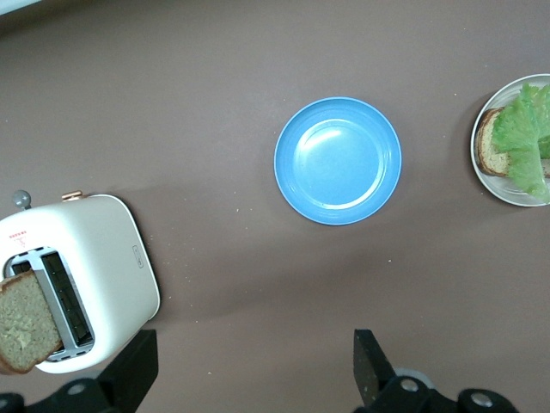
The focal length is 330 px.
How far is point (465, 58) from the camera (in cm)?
51.8
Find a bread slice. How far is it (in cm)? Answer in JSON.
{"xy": [29, 335], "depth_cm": 39.7}
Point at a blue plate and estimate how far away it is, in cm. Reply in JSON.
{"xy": [339, 150], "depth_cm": 53.6}
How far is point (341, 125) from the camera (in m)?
0.530
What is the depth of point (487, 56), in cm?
51.6
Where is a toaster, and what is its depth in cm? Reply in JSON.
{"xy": [81, 244], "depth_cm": 42.4}
